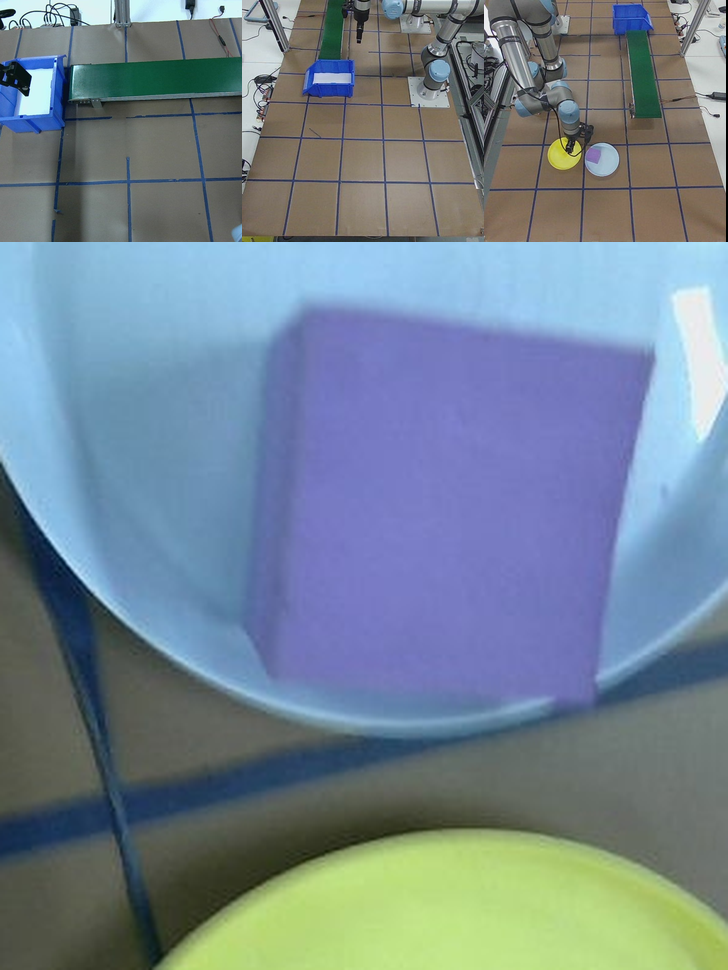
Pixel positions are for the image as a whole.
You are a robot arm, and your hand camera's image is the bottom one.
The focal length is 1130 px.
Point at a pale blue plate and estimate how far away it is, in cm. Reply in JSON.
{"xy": [179, 292], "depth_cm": 24.0}
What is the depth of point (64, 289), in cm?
23.7
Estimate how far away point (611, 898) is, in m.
0.268
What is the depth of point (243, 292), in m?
0.241
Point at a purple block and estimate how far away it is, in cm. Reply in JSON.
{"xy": [447, 499], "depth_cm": 18.6}
